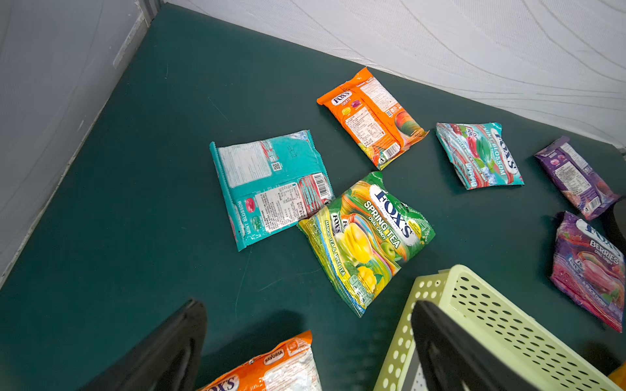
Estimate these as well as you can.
What's the fingertip-to-target distance if the target is the orange packet located at (379, 124)? -> About 34.6 centimeters
my fingertips and the Spring Tea packet located at (368, 232), less than 43 centimeters apart? True or false? -> True
How far must I push the gripper forward so the fingertips line up with the teal packet located at (275, 183)? -> About 20.4 centimeters
Measure the sideways offset of the teal packet located at (275, 183) from the jaws. -> 4.6 centimeters left
left/right + up/down from the gripper axis to the pale green basket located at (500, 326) -> 24.1 centimeters right, 18.1 centimeters down
